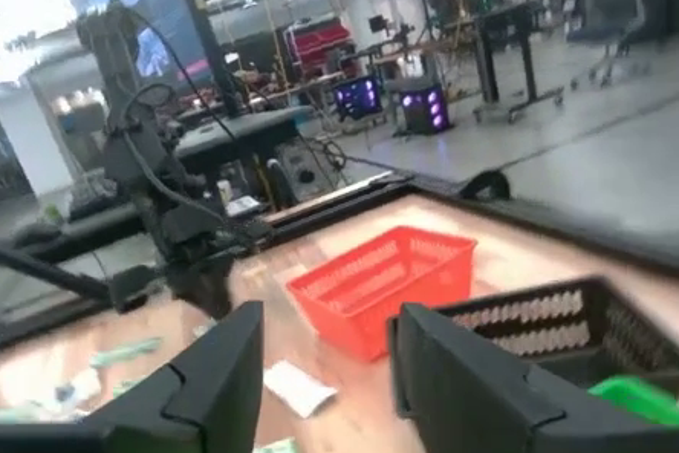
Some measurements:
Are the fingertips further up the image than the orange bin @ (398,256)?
No.
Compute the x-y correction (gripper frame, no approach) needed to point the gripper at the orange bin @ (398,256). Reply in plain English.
The in-plane displacement from the gripper axis to the orange bin @ (398,256) amounts to 10.6cm right and 15.4cm down.
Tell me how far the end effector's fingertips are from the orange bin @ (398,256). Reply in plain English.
The fingertips are 44.3cm from the orange bin @ (398,256).
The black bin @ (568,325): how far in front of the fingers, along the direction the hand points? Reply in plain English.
Still 21.5cm.
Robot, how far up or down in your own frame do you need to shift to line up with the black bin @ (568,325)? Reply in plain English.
12.9cm down in the tool frame.
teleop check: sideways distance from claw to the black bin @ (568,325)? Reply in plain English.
19.0cm right, approximately.
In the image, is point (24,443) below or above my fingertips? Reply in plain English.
In the image, point (24,443) is below the fingertips.
